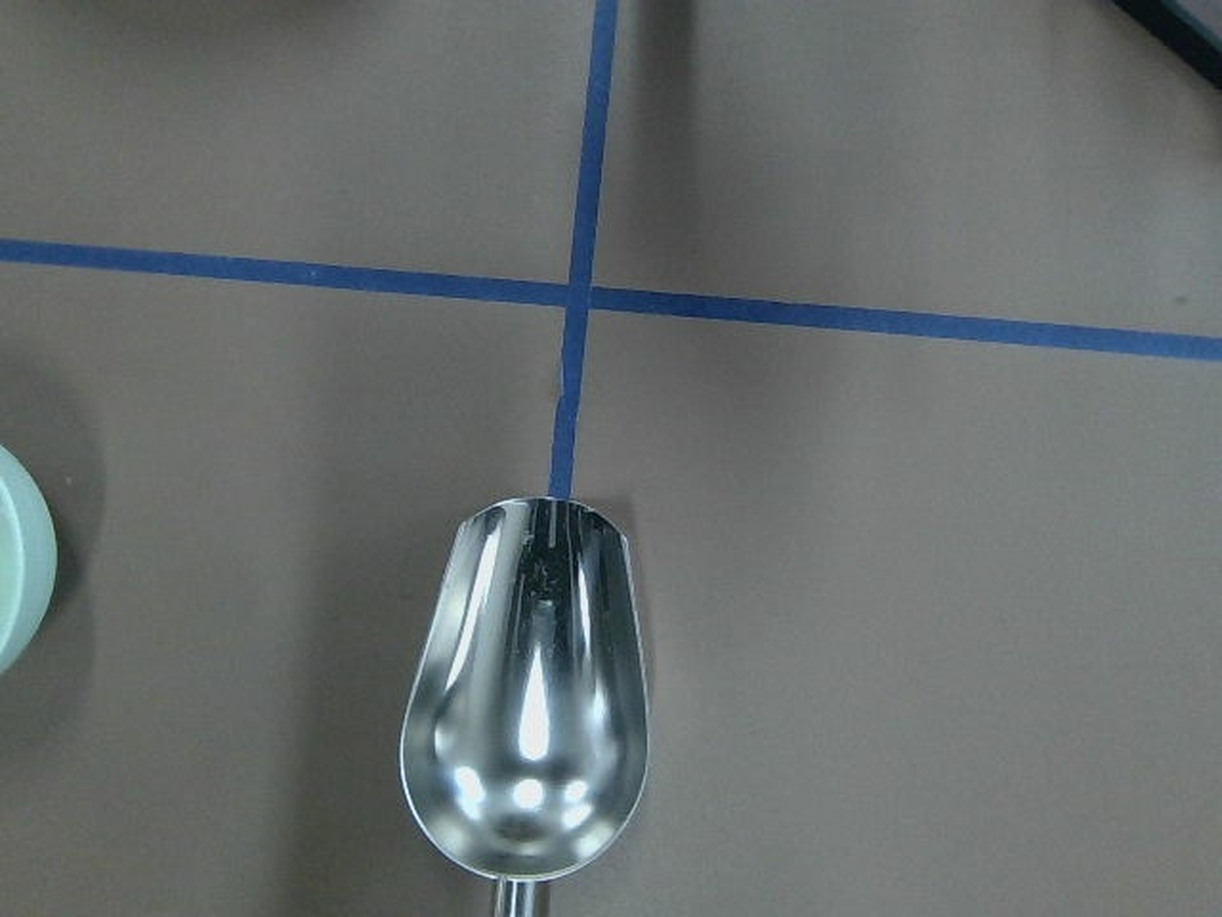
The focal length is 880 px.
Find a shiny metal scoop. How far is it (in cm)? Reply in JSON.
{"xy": [524, 749], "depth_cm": 35.4}
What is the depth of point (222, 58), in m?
0.394
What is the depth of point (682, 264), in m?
0.386
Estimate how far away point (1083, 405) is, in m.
0.378
